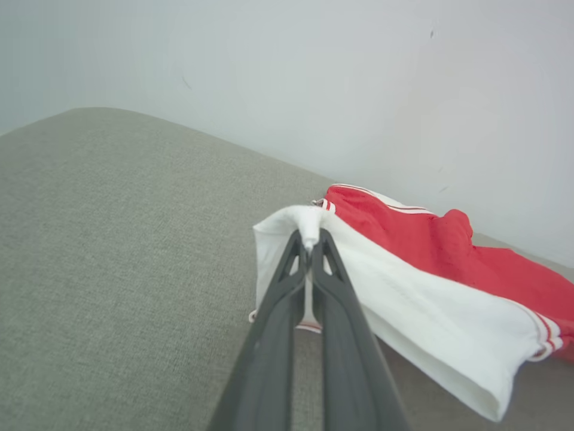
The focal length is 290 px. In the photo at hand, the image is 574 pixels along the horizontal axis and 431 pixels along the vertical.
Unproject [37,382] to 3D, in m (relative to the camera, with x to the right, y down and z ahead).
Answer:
(-0.135, 0.090, 0.159)

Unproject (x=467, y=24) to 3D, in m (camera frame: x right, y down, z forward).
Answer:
(0.291, -0.309, 0.435)

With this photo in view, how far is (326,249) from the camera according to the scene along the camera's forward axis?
3.66 inches

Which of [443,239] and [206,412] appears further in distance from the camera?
[443,239]

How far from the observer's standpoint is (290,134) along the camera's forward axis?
0.577 meters

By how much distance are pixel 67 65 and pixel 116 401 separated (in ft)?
2.137

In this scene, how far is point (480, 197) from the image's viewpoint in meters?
0.594

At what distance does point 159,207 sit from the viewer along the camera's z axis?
10.81 inches

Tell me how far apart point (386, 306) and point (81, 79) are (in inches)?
28.01

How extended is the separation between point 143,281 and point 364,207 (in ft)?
0.832

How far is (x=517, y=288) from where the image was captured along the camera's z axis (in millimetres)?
337

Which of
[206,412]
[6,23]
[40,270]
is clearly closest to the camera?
[206,412]

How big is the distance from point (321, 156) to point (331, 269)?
52.6 centimetres

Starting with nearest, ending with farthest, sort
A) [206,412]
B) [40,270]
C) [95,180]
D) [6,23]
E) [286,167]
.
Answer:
1. [206,412]
2. [40,270]
3. [95,180]
4. [286,167]
5. [6,23]

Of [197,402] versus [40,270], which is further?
[40,270]

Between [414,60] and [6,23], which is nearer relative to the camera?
[414,60]

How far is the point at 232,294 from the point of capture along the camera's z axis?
0.225 meters

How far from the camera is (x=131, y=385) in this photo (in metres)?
0.170

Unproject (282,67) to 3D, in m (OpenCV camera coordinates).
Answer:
(-0.009, -0.263, 0.513)

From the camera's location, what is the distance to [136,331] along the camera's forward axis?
0.189 metres

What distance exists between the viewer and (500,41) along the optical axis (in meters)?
0.440

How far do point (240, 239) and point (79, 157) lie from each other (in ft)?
0.638

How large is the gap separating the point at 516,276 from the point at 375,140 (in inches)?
12.94
